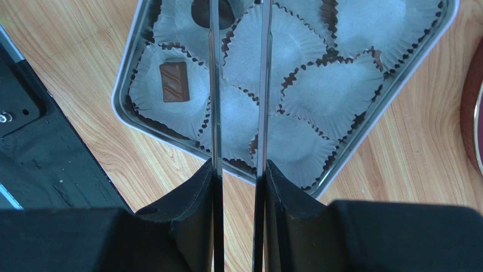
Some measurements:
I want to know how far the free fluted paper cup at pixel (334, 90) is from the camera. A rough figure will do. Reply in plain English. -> Seen from the camera, the free fluted paper cup at pixel (334, 90) lies at a depth of 192 millimeters.
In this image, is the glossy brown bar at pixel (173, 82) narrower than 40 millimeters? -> Yep.
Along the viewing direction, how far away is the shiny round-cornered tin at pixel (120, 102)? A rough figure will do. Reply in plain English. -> In this image, the depth of the shiny round-cornered tin at pixel (120, 102) is roughly 193 millimeters.
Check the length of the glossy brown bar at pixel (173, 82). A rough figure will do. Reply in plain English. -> The longest measurement of the glossy brown bar at pixel (173, 82) is around 33 millimeters.
